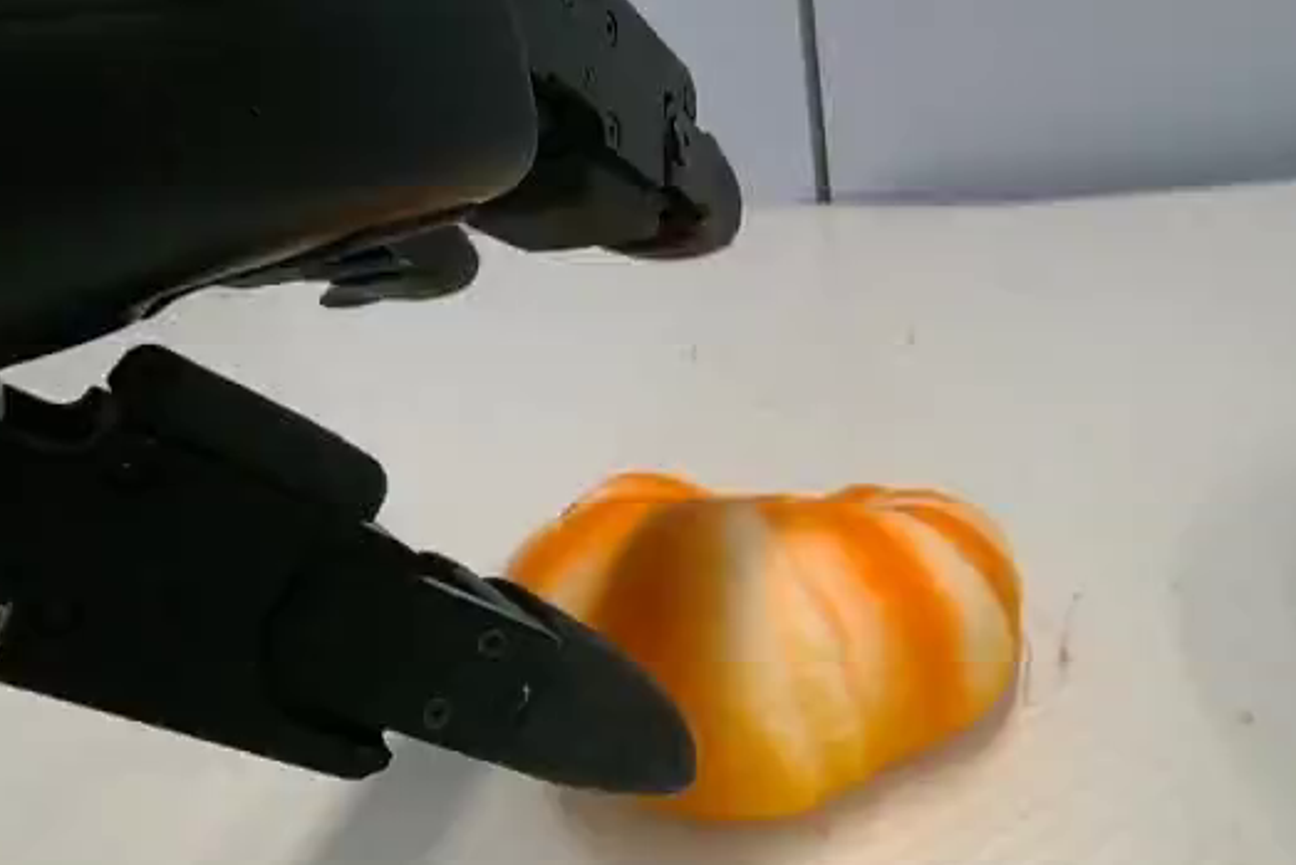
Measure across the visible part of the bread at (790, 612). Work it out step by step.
True size: about 6.2 cm
Edge pixels: (718, 491), (885, 772)
Apparent size = sqrt((885 - 718)^2 + (772 - 491)^2) = 327 px
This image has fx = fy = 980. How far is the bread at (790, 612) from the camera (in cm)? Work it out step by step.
Distance = focal length * true size / apparent size = 980 * 6.2 / 327 = 18.6 cm
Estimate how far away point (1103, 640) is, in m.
0.210
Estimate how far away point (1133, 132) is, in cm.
42.7
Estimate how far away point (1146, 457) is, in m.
0.268
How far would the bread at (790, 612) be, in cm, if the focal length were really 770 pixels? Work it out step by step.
Distance = focal length * true size / apparent size = 770 * 6.2 / 327 = 14.6 cm
